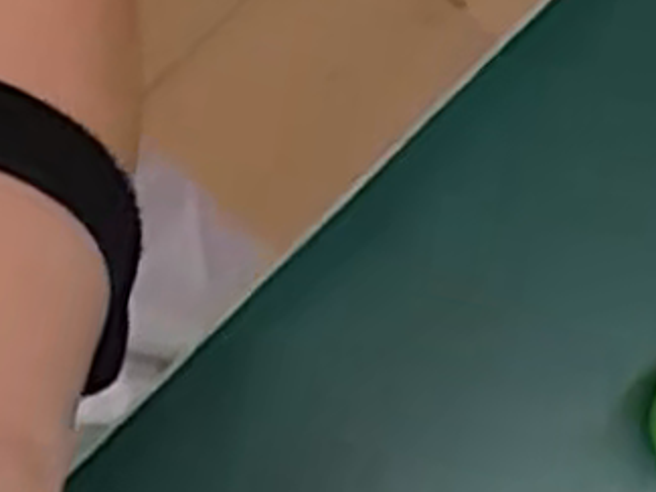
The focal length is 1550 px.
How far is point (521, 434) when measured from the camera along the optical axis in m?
0.322

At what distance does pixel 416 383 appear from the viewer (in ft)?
1.063

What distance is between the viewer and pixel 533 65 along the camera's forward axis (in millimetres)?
343

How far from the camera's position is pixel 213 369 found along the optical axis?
1.062ft

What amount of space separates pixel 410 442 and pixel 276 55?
0.737 m

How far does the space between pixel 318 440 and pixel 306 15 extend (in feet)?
2.372

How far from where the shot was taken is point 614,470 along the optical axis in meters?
0.319

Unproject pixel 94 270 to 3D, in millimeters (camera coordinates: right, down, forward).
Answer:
(-39, 4, 263)

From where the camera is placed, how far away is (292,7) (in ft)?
3.344

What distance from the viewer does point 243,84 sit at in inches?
41.19

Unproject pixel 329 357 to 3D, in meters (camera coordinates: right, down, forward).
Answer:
(0.000, 0.023, 0.325)

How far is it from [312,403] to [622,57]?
0.103 meters

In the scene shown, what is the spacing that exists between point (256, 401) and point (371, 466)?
0.090 feet

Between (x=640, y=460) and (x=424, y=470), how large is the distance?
0.149 ft

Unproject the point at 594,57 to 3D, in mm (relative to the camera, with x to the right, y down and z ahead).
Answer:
(59, -42, 343)

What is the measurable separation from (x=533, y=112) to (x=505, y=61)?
0.013 meters

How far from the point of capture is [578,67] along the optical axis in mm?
343

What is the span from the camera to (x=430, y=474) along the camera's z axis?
319 mm
